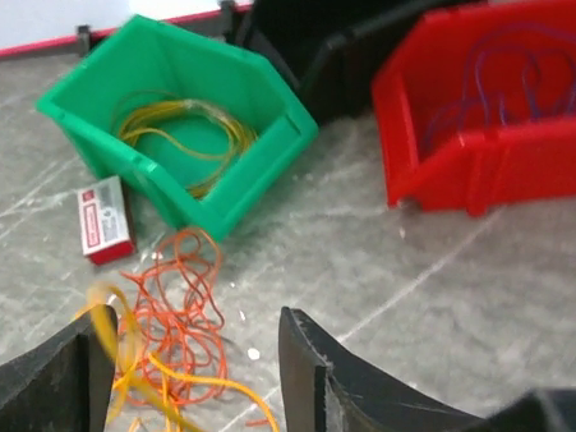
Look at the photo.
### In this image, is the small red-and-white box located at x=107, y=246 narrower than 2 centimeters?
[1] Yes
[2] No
[2] No

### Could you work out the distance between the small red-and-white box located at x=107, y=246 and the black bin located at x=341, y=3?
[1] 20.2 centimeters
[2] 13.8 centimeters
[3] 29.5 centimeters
[3] 29.5 centimeters

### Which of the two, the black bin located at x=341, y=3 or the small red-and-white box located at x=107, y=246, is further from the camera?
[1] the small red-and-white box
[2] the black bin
[2] the black bin

